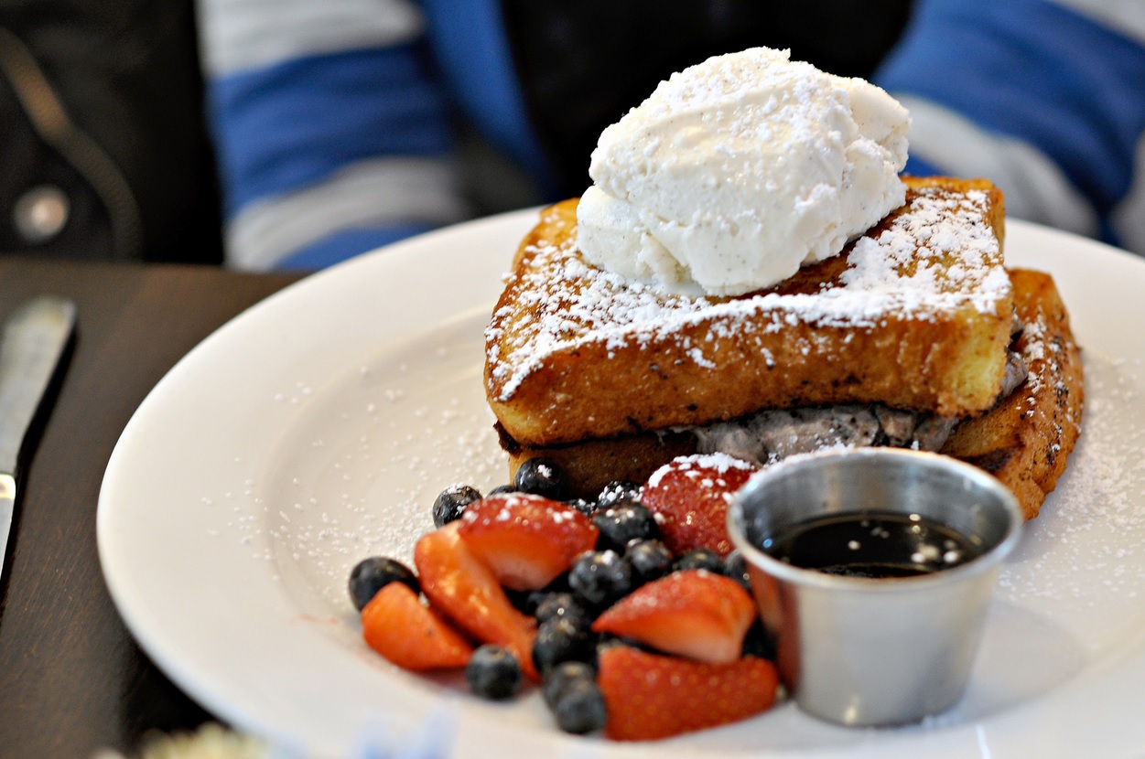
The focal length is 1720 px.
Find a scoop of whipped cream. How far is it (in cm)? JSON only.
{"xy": [742, 176], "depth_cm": 38.3}
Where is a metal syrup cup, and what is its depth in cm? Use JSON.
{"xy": [868, 614], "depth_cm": 31.5}
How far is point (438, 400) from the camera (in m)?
0.451
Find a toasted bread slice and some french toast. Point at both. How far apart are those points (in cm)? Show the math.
Toasted bread slice: pixel (977, 439), depth ~ 39.3 cm
French toast: pixel (793, 347), depth ~ 38.5 cm
Difference across the image ~ 4.8 cm
Depth difference = 39.3 - 38.5 = 0.8 cm
Distance = sqrt(difference across the image**2 + depth difference**2) = sqrt(4.8**2 + 0.8**2) = 4.9 cm
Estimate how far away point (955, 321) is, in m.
0.377
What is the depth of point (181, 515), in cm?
38.0
